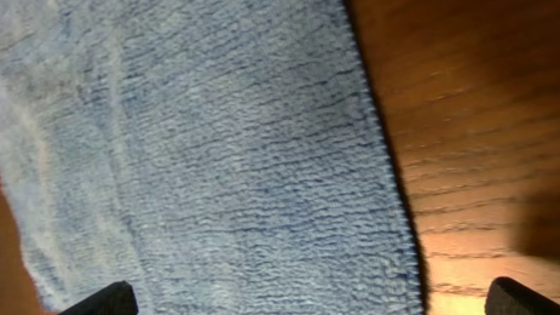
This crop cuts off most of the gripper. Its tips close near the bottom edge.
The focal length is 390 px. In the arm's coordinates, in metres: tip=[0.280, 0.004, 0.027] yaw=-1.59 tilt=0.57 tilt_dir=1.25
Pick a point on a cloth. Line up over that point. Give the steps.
Cloth: pixel (161, 75)
Going straight down, the gripper lands at: (368, 248)
Gap right in the image ≈ -0.094 m
Gap up in the image ≈ 0.052 m
Image right, in the arm's axes = (cos(yaw), sin(yaw)) = (cos(-1.59), sin(-1.59)) = (-0.019, -1.000)
Image up, in the arm's axes = (-sin(yaw), cos(yaw)) = (1.000, -0.019)
Move = gap right × image right + gap up × image up = -0.094 × (-0.019, -1.000) + 0.052 × (1.000, -0.019) = (0.054, 0.093) m
New position = tip + move = (0.280, 0.004) + (0.054, 0.093) = (0.334, 0.097) m
Distance to move = √(0.054² + 0.093²) = 0.108 m
Already lined up (within 0.02 m)? 0.108 ≥ 0.02, so no
